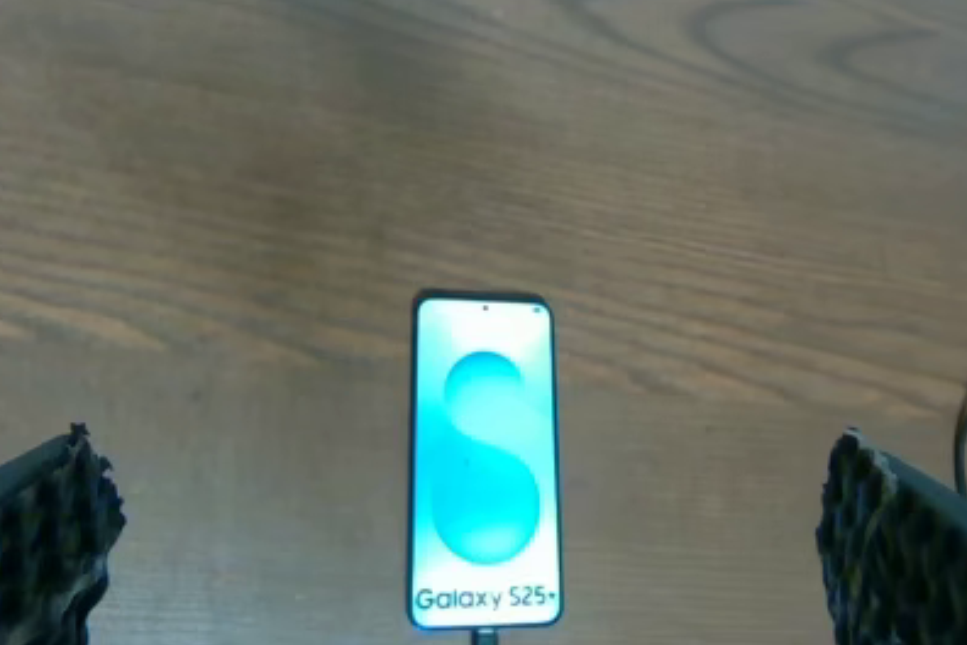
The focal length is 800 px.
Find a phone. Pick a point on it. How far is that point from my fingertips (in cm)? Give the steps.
Where the fingertips would meet: at (469, 492), depth: about 9.5 cm
Phone: at (484, 526), depth: about 38.6 cm
Forward = object depth - fingertip depth = 38.6 - 9.5 = 29.1 cm
Right of the fingertips: about 0.4 cm
Down from the fingertips: about 12.0 cm
Total distance = sqrt(forward^2 + right^2 + down^2) = sqrt(29.1^2 + 0.4^2 + 12.0^2) = 31.5 cm
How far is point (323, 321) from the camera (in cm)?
40.7
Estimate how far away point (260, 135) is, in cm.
43.2
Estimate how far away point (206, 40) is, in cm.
44.3
